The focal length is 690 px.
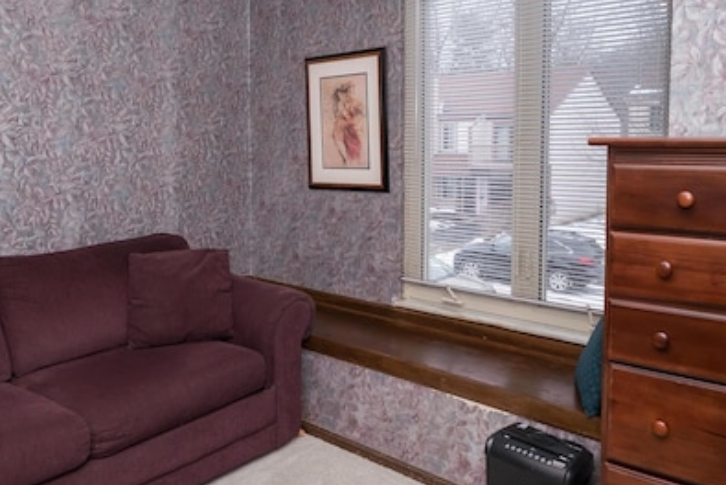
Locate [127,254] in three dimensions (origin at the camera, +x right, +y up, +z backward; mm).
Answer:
(-1139, -58, -3314)

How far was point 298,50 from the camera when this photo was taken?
156 inches

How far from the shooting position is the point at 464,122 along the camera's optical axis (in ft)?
10.8

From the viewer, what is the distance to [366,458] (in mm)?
3099

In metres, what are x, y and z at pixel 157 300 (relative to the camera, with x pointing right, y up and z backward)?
(-0.92, -0.26, -3.06)

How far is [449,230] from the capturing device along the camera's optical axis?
342cm

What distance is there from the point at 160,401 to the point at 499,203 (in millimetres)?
1717

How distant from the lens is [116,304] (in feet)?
10.2

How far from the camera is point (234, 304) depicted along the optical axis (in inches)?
127

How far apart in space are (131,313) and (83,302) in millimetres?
209

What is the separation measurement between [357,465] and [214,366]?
2.57ft

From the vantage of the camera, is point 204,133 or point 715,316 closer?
point 715,316

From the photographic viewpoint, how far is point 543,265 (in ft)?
10.1

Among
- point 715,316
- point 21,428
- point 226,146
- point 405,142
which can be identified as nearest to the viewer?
point 715,316

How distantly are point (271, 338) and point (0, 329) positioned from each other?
1.11 metres

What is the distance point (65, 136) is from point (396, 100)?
166cm

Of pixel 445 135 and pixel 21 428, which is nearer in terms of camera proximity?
pixel 21 428

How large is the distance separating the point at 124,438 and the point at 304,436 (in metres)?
1.07

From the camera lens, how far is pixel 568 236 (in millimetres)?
2997

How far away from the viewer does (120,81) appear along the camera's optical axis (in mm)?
3596

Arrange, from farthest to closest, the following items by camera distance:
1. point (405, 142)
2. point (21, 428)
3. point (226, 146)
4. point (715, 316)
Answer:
point (226, 146) > point (405, 142) > point (21, 428) > point (715, 316)

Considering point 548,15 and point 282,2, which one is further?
point 282,2

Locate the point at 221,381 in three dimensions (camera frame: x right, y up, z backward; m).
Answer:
(-0.58, -0.57, -2.83)
